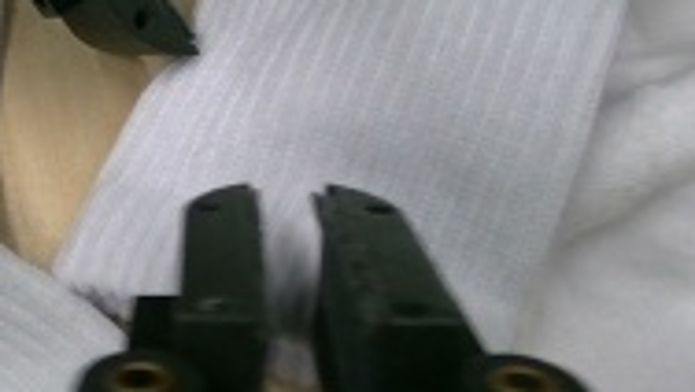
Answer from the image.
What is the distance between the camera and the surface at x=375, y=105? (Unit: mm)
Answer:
110 millimetres.
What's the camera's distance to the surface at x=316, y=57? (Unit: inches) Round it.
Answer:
5 inches.
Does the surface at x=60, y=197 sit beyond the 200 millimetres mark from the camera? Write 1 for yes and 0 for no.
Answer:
0
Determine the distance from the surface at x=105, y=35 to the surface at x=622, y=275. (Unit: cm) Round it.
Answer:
9 centimetres.
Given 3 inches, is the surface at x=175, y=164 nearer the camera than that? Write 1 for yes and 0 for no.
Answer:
0
